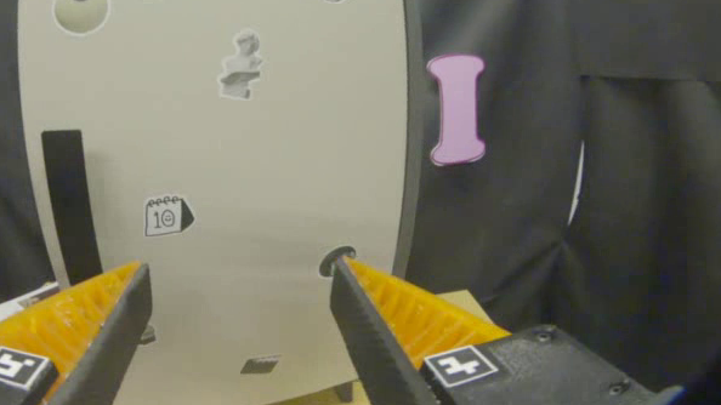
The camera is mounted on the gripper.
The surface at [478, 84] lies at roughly 90.4 centimeters from the camera.
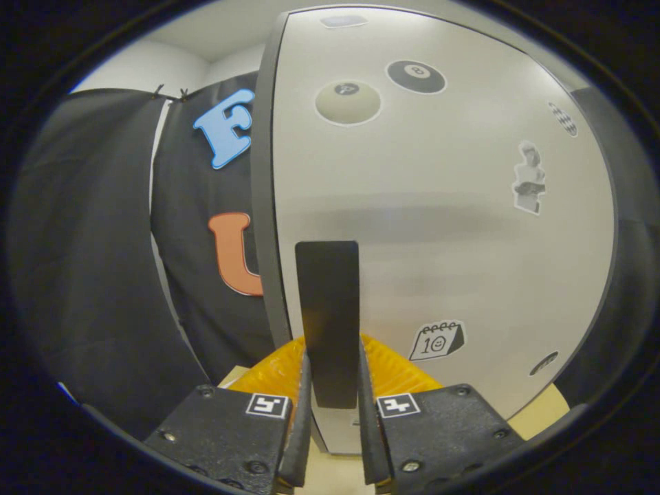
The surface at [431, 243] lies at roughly 12.1 centimeters from the camera.
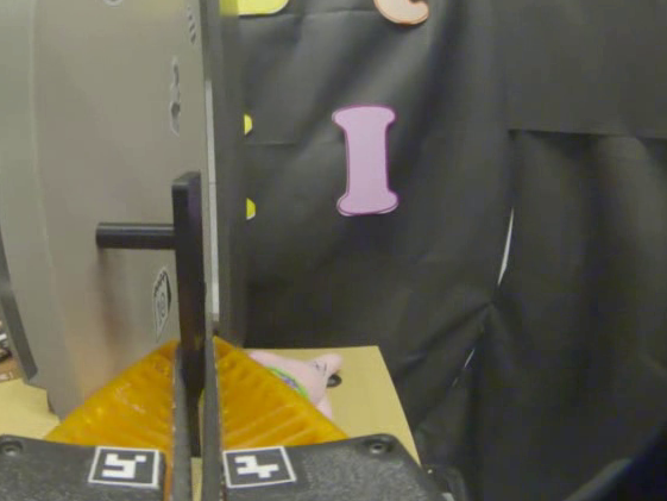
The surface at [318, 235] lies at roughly 95.7 centimeters from the camera.
